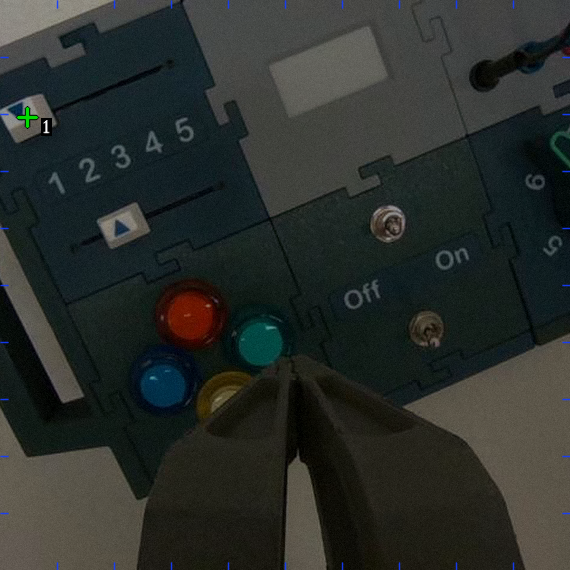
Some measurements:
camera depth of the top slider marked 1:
20.3cm
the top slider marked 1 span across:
1.9cm
